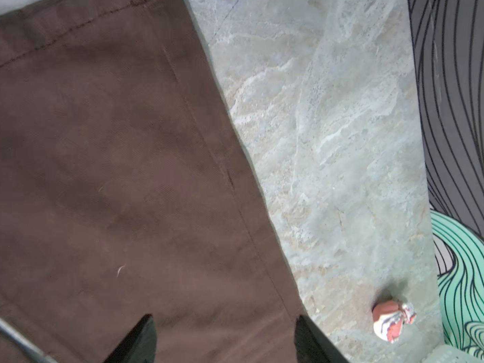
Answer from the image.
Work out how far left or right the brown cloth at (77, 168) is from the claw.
left: 4.0 in
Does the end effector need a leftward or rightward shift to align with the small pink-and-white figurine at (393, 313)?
right
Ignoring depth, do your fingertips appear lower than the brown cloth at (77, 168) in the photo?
yes
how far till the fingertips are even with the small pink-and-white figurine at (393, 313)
5.8 in
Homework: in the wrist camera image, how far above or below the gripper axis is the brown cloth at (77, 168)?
up: 1.2 in
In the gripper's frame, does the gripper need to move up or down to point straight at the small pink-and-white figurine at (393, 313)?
down
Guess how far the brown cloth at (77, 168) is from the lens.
6.3 in
